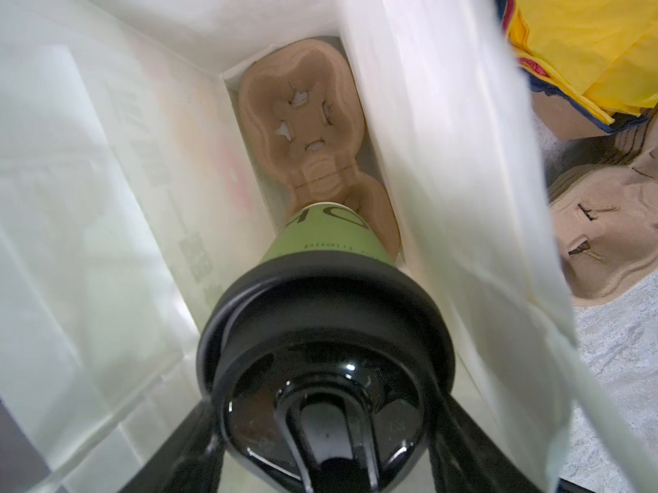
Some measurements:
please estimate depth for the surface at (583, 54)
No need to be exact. 24 cm.
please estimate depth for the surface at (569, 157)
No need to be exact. 29 cm.
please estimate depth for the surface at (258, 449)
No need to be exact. 8 cm.
